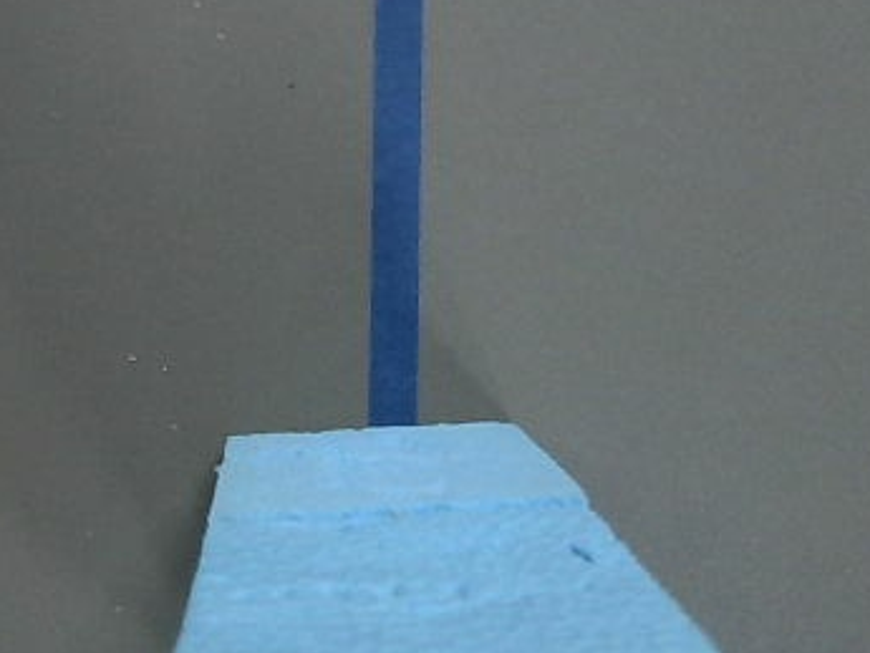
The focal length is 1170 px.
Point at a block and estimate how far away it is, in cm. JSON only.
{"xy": [419, 618], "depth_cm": 13.9}
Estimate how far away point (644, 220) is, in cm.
24.2
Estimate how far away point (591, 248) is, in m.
0.242
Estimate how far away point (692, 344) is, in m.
0.242
